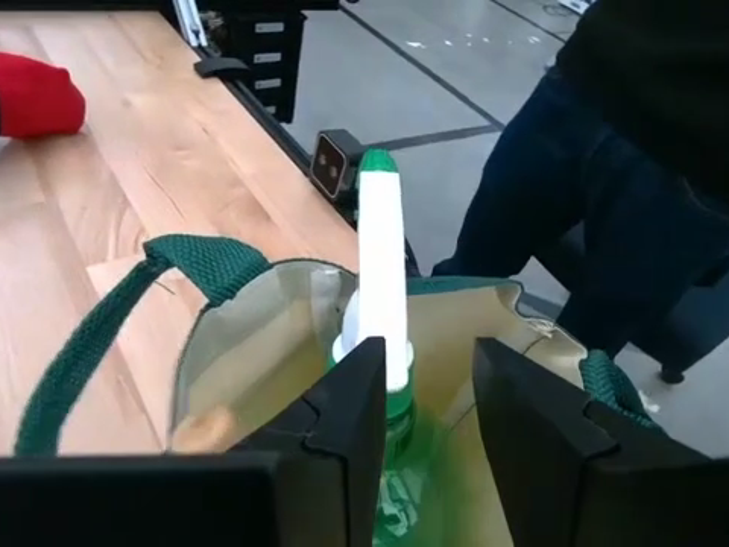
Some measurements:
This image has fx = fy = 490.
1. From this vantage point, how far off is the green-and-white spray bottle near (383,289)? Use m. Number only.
0.141
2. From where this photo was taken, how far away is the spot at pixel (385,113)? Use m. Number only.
2.450
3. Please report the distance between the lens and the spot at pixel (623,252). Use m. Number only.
0.708
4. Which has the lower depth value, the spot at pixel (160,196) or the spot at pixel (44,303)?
spot at pixel (44,303)
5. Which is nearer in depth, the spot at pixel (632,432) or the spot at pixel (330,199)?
spot at pixel (632,432)
